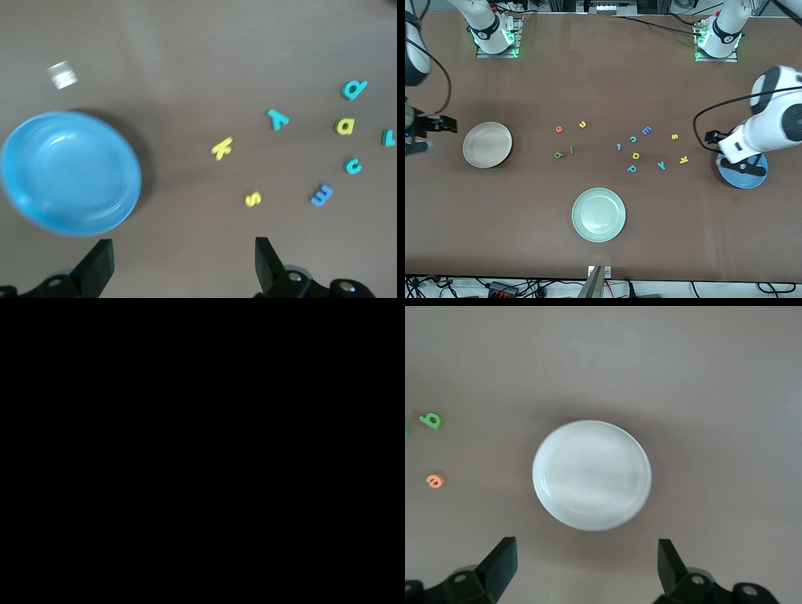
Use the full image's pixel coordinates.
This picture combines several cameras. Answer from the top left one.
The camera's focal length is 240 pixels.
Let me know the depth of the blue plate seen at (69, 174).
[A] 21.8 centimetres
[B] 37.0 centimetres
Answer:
[B]
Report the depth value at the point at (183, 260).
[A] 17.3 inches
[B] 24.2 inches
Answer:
[A]
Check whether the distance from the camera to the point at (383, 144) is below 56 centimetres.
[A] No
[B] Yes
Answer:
[B]
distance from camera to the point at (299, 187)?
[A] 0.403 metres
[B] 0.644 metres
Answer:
[A]
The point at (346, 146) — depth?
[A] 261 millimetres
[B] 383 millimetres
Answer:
[B]
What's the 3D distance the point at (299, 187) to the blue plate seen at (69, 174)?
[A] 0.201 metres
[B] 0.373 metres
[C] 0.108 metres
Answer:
[B]
